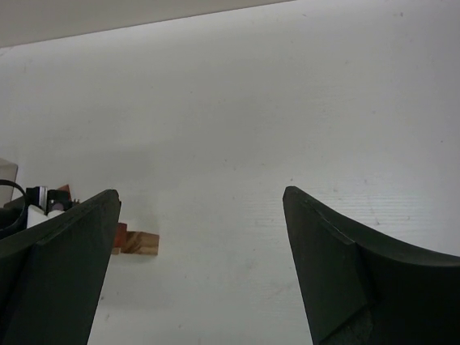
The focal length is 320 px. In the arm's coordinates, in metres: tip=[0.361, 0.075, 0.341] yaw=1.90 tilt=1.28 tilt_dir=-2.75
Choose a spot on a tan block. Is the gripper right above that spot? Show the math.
Tan block: at (139, 243)
Going straight down, the gripper lands at: (262, 254)
Gap right in the image ≈ -0.153 m
Gap up in the image ≈ 0.013 m
Image right, in the arm's axes = (cos(yaw), sin(yaw)) = (cos(1.90), sin(1.90)) = (-0.323, 0.946)
Image up, in the arm's axes = (-sin(yaw), cos(yaw)) = (-0.946, -0.323)
Move = gap right * image right + gap up * image up = -0.153 * (-0.323, 0.946) + 0.013 * (-0.946, -0.323) = (0.037, -0.149) m
New position = tip + move = (0.361, 0.075) + (0.037, -0.149) = (0.398, -0.074) m
Length of the move = sqrt(0.037^2 + (-0.149)^2) = 0.154 m
Lined up (within 0.02 m)? 0.154 >= 0.02, so no
